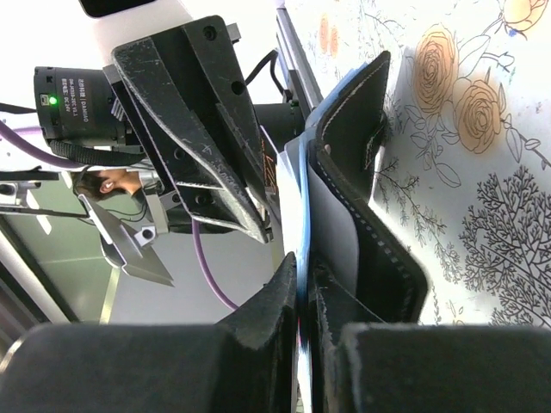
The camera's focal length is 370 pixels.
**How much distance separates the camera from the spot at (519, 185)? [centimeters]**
11.6

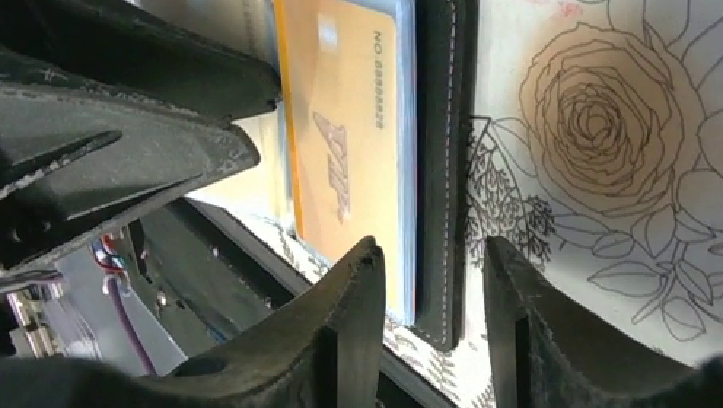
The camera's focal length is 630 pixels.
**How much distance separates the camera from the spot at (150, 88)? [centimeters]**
20.4

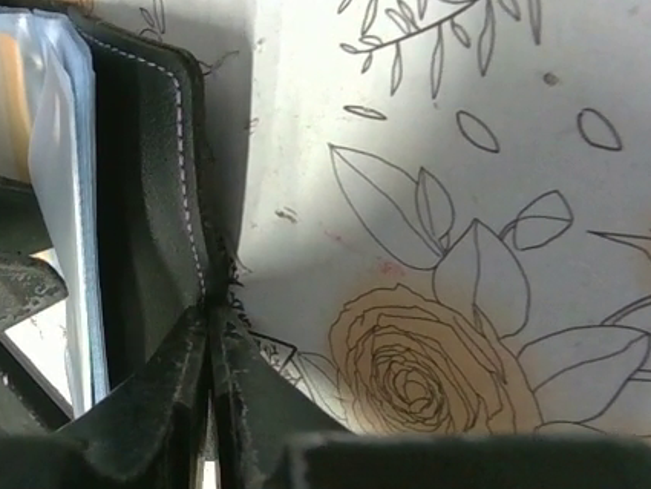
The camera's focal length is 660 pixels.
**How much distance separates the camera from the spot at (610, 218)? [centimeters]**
8.7

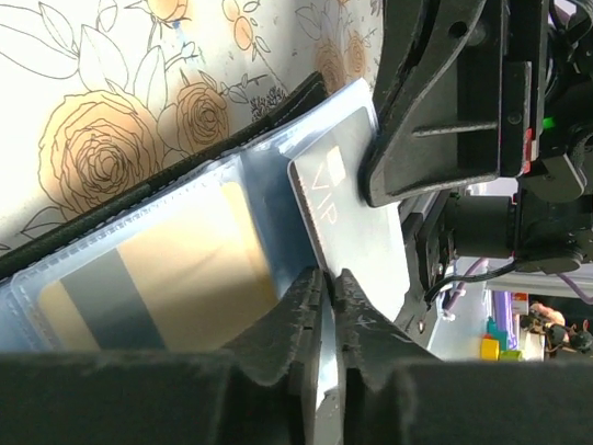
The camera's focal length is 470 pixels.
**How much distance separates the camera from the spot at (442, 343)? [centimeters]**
49.2

